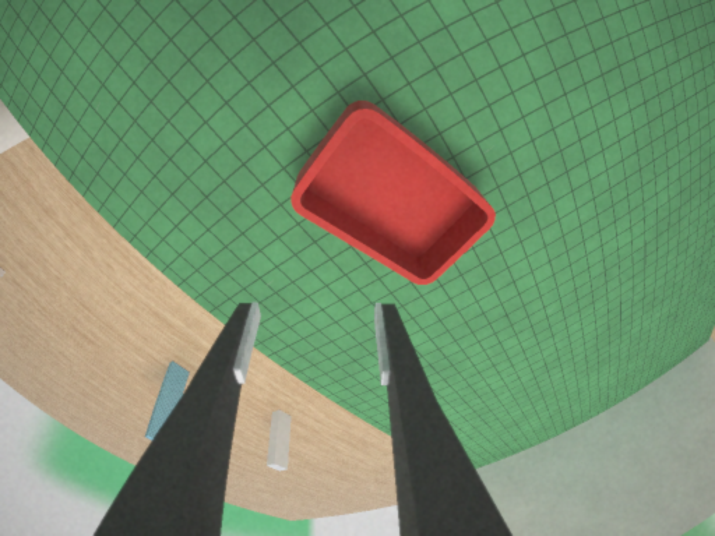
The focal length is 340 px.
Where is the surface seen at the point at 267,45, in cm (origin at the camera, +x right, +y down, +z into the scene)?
(-6.1, -15.0, 18.9)

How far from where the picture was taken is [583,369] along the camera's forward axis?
0.46 m

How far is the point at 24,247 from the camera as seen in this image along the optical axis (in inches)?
47.60

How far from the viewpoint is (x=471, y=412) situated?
0.50 m

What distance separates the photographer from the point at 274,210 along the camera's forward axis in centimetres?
26.7

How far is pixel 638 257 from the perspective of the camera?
0.32 meters

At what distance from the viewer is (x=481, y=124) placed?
229 mm

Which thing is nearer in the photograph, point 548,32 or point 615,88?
point 548,32

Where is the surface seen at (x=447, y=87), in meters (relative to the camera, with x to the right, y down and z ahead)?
(0.064, -0.129, 0.212)

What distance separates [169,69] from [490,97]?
23.7 cm

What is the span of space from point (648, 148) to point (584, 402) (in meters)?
0.53

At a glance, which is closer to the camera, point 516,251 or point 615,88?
point 615,88

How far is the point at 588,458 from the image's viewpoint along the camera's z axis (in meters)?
0.55

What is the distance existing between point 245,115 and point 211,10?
8.3 centimetres

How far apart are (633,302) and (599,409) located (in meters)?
0.38

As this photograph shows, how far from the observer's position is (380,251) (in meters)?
0.26

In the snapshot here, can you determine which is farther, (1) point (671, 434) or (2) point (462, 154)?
(1) point (671, 434)
